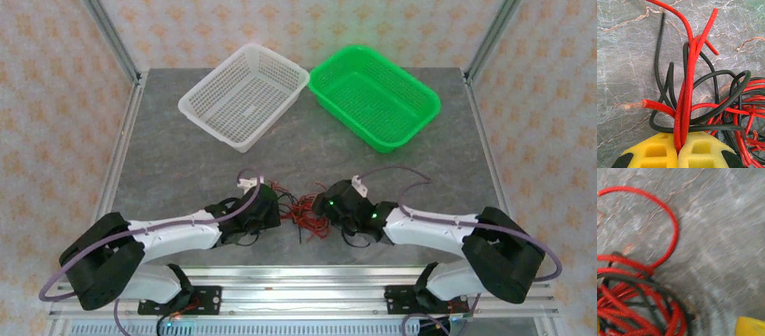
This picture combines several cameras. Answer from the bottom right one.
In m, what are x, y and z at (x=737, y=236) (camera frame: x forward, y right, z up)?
(0.104, 0.031, 0.009)

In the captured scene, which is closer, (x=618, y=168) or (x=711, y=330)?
(x=711, y=330)

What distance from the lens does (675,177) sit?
0.392 ft

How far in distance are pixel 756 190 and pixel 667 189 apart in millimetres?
55

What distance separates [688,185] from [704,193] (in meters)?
0.01

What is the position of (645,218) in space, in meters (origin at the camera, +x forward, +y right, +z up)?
(0.133, -0.026, 0.025)

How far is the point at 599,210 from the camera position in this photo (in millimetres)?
157

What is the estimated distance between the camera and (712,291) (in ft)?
0.37

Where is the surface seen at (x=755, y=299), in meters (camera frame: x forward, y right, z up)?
(0.102, 0.040, -0.025)

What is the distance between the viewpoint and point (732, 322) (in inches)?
4.29

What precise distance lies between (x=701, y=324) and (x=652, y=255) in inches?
2.24

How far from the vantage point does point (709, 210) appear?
0.11 meters

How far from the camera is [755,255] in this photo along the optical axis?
10.1cm

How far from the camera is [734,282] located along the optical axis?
10.7cm

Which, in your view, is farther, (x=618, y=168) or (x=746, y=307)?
(x=618, y=168)

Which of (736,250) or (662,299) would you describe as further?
(662,299)

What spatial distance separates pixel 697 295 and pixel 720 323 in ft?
0.07

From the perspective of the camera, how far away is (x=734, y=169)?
10.2cm

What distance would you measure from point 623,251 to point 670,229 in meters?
0.05

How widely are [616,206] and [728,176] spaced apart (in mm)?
89

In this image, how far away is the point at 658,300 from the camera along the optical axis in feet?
0.40
